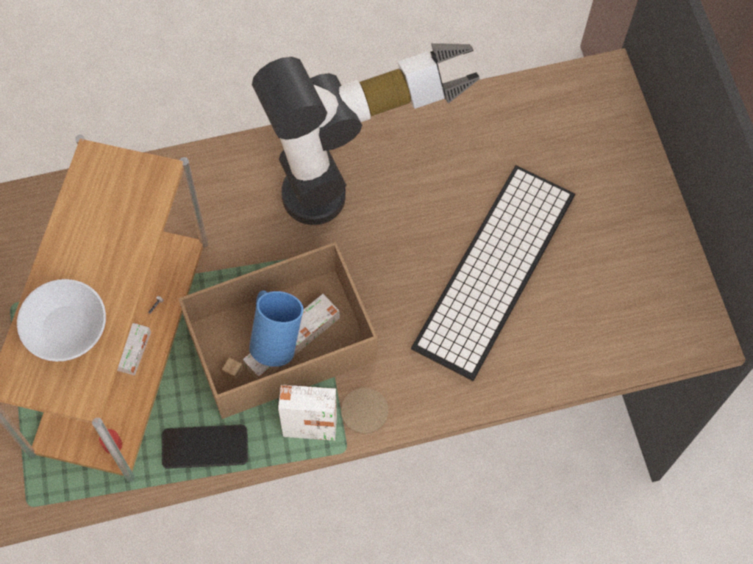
Input: How much distance separates the camera from the phone at (204, 446)? Measure in m. Leave out the unit.
Output: 2.38
Input: what is distance of the bowl at (61, 320) to the camera
Measure in m. Leave out the unit.
Output: 2.12
Input: How far into the scene is the surface at (234, 461), counting from the camera? Measure in m. Leave out the unit.
Output: 2.37
Input: The coaster at (364, 410) — depth? Measure in m. Leave out the unit.
Output: 2.42
Input: How much farther from the camera is the surface at (660, 435) than the surface at (83, 335)? Measure in m. Leave out the unit.
Output: 0.99
Input: How far does the camera sit from the mug at (275, 328)? Measure in m. Leave out the unit.
Output: 2.31
Input: Order the surface at (490, 376) and the surface at (468, 533) by distance to the camera: which is closest?
Output: surface at (490, 376)
